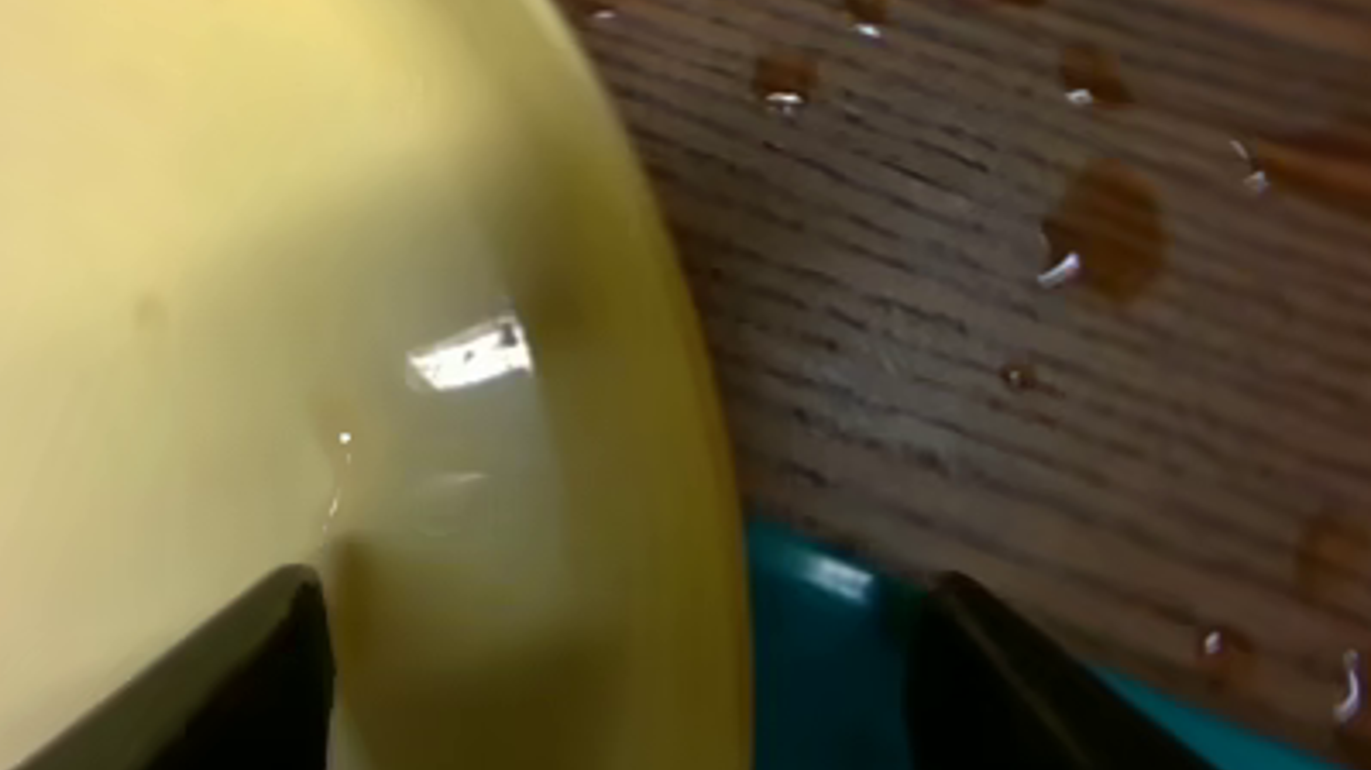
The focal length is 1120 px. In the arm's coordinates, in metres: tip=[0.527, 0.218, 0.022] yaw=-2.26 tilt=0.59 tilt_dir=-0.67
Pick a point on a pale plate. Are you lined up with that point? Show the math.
Pale plate: at (101, 276)
Spot straight below the gripper: (616, 599)
Error right in the picture ≈ -0.050 m
Error up in the picture ≈ 0.031 m
Picture right, in the arm's axes = (cos(yaw), sin(yaw)) = (cos(-2.26), sin(-2.26)) = (-0.636, -0.772)
Picture up, in the arm's axes = (-sin(yaw), cos(yaw)) = (0.772, -0.636)
Move = error right × picture right + error up × picture up = -0.050 × (-0.636, -0.772) + 0.031 × (0.772, -0.636) = (0.056, 0.019) m
New position = tip + move = (0.527, 0.218) + (0.056, 0.019) = (0.583, 0.237) m
Distance to move = √(0.056² + 0.019²) = 0.059 m
Lined up (within 0.02 m)? 0.059 ≥ 0.02, so no
